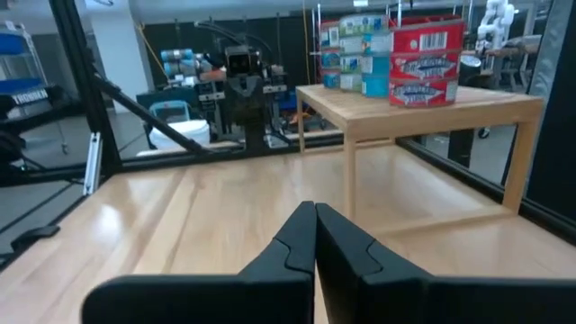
From this vantage point, how far off is the point at 334,292, in inches? No need to be exact. Answer: 3 inches
Which is further off, the point at 175,164 or the point at 80,256? Answer: The point at 175,164
How far is the point at 175,164 to the point at 80,256, in inches? No need to be exact. Answer: 14 inches
Please report how much more distance separates the camera from the point at 3,102 than from the point at 103,254. Answer in inches. No need to be exact. Answer: 11 inches
camera to the point at 489,99 distance pls
Answer in inches. No need to be exact. Answer: 15 inches
Between the point at 334,292 and the point at 489,99, what's the distance, in inches? No need to be exact. Answer: 16 inches
What's the distance from my viewpoint to the point at 107,113, in inches? No need to be exact. Answer: 27 inches
